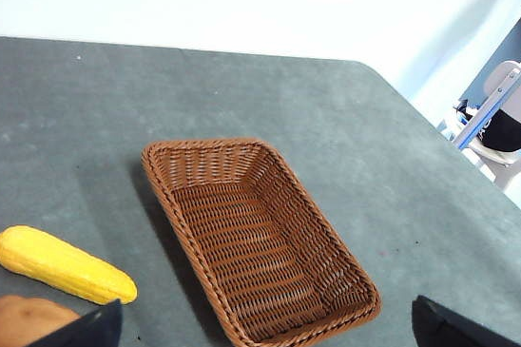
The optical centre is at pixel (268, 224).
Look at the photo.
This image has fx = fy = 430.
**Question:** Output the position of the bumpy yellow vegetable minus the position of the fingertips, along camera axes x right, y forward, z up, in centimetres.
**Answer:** (-18.8, 26.4, -1.0)

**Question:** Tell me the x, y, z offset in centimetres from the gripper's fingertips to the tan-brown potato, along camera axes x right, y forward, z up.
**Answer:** (-19.1, 19.7, -4.9)

